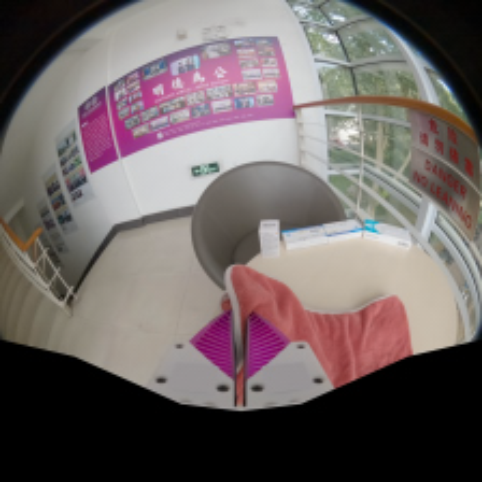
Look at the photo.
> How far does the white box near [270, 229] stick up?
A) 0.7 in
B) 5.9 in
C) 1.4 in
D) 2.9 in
D
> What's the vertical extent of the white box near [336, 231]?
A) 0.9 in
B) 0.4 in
A
